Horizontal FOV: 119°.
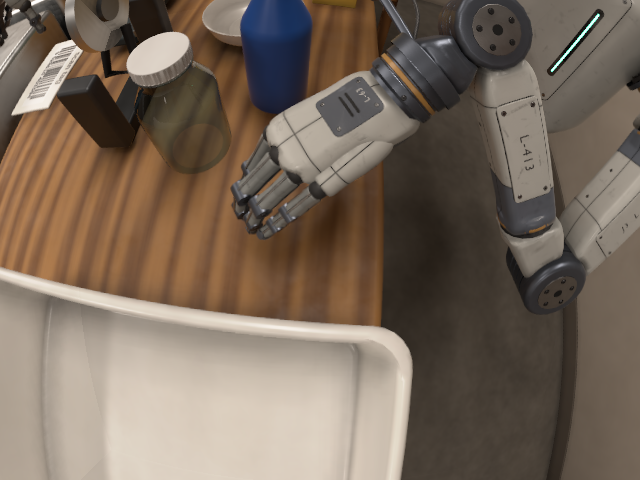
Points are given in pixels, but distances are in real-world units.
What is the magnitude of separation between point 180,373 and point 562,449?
5.667 feet

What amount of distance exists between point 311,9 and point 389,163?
0.906 m

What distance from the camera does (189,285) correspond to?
337 mm

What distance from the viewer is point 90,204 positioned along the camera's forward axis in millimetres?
352

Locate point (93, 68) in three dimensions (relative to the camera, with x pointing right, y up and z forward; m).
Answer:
(-0.445, 0.337, 0.426)

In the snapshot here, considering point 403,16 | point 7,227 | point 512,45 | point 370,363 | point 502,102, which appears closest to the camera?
point 512,45

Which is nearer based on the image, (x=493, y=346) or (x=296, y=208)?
(x=296, y=208)

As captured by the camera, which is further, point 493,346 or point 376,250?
point 493,346

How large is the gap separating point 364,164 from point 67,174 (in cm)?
45.4

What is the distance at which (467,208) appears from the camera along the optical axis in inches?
51.56

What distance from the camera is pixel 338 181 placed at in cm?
21.0

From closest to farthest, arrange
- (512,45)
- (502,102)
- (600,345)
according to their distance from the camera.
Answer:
(512,45), (502,102), (600,345)

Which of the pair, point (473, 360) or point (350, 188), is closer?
point (350, 188)

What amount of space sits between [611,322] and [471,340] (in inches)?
26.97

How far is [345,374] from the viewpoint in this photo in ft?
1.002

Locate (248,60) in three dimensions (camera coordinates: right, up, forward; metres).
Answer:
(-0.086, 0.217, 0.324)

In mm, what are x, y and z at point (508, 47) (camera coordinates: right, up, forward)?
(121, 124, 146)

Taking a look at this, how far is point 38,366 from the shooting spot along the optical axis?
0.253 meters

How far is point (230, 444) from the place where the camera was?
27.2 cm

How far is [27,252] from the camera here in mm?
322

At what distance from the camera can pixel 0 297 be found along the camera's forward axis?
7.93 inches

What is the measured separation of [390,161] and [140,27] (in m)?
1.155

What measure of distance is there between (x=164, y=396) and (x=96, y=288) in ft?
0.544
